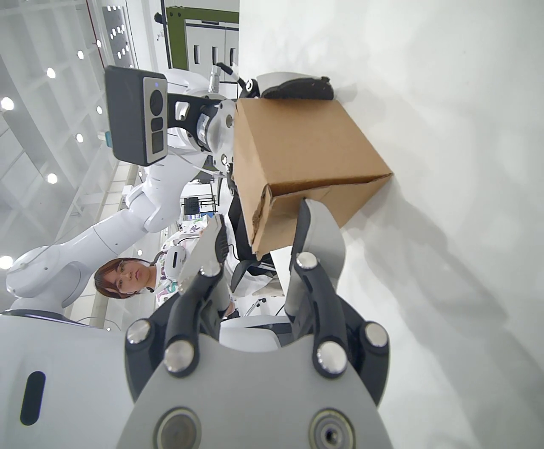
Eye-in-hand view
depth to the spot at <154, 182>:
36.8 cm
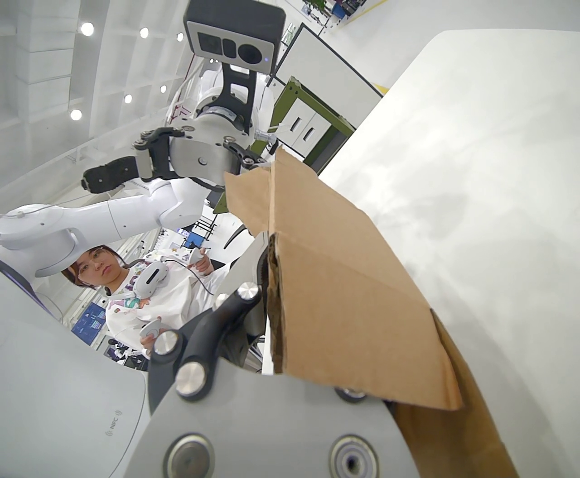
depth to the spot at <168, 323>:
76.9 cm
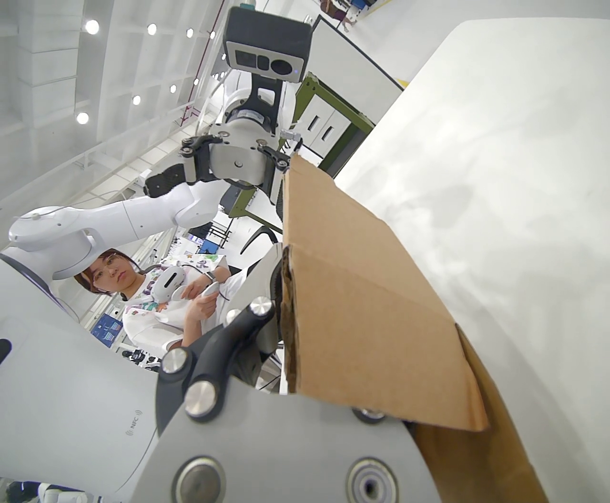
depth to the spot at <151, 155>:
523.5 cm
